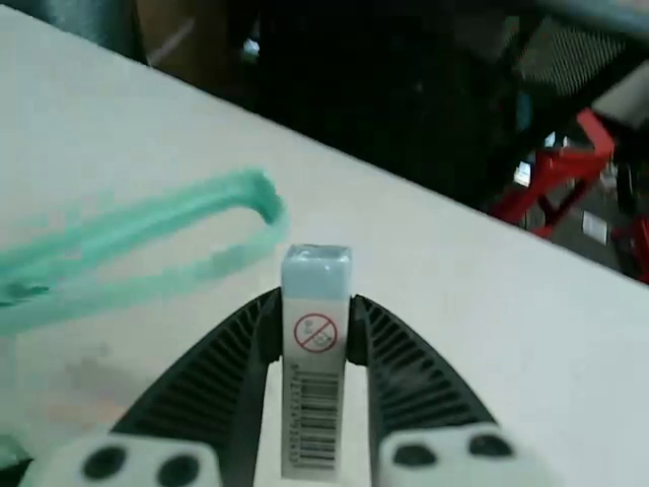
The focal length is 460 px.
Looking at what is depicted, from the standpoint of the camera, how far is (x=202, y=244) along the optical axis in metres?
0.40

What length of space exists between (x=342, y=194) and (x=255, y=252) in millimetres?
118

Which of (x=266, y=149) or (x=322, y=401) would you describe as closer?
(x=322, y=401)

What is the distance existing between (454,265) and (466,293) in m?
0.03

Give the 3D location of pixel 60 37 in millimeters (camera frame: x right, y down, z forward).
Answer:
(-289, -218, 481)

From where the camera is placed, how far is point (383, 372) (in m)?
0.10

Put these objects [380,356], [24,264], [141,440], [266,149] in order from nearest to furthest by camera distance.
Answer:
[141,440] < [380,356] < [24,264] < [266,149]

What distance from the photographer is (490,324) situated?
431mm

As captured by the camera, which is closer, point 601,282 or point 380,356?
point 380,356

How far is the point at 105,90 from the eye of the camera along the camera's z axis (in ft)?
1.50

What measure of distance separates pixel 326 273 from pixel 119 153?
369 millimetres

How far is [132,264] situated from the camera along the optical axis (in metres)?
0.37

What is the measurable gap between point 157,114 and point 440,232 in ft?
1.02

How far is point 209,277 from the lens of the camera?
379 mm

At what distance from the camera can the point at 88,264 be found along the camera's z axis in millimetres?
357

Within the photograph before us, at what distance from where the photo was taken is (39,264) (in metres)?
0.34

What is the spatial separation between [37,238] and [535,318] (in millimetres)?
446

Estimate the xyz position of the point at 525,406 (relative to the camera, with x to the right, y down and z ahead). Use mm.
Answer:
(164, 139, 393)

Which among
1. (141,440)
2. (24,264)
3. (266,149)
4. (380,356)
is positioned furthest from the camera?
(266,149)

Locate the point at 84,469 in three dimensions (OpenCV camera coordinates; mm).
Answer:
(-37, 34, 68)

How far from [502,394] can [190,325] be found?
0.873 ft

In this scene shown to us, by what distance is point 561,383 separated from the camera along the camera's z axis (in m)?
0.42

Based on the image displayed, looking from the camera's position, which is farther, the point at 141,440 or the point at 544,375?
the point at 544,375
